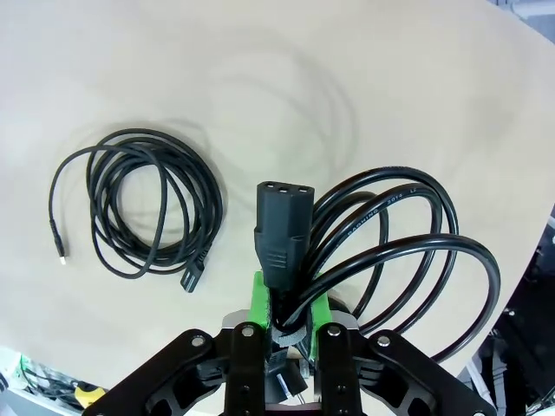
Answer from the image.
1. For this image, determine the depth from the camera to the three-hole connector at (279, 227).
11.9 centimetres
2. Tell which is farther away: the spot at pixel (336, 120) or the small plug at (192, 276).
the small plug at (192, 276)
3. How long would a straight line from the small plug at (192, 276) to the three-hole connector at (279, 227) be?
19.8 centimetres
